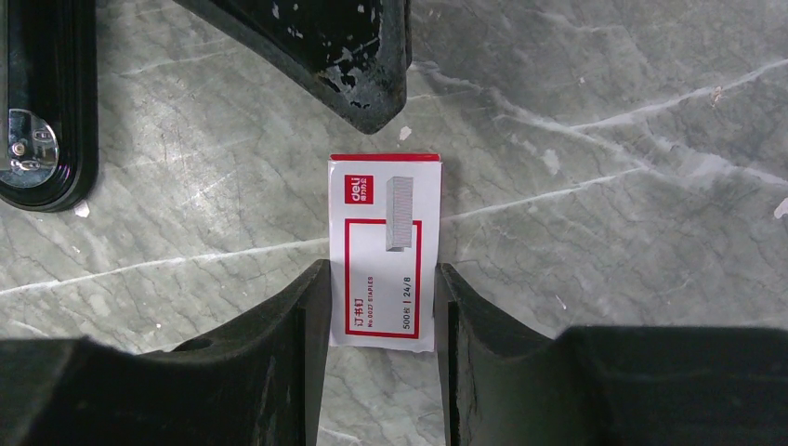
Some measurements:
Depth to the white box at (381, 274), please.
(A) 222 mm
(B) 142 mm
B
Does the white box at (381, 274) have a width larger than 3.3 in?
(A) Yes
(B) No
B
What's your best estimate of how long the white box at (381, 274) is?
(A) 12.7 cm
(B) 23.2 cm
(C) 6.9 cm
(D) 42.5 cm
C
